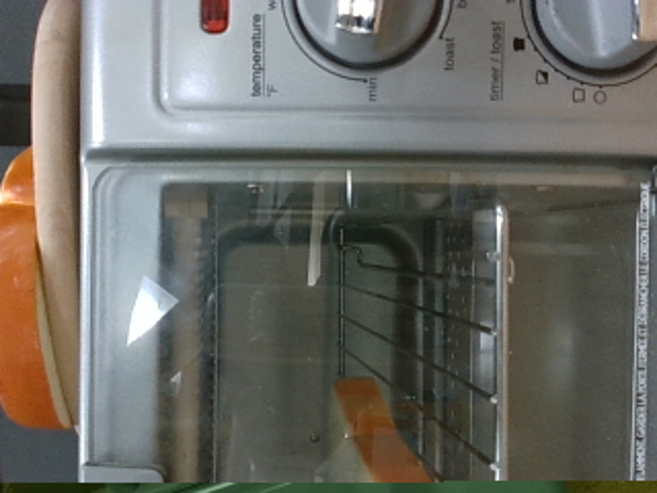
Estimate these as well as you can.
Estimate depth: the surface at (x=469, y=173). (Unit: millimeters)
The z-distance from the camera to the surface at (x=469, y=173) is 168mm.
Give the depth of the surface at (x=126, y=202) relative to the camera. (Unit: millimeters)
The distance from the camera to the surface at (x=126, y=202) is 171mm.
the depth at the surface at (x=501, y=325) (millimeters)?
The surface at (x=501, y=325) is at a depth of 173mm.
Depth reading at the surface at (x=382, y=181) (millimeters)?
From the lens, the surface at (x=382, y=181) is about 169mm away.
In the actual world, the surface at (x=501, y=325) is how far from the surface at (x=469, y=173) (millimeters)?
Straight-line distance, the surface at (x=501, y=325) to the surface at (x=469, y=173): 43mm.
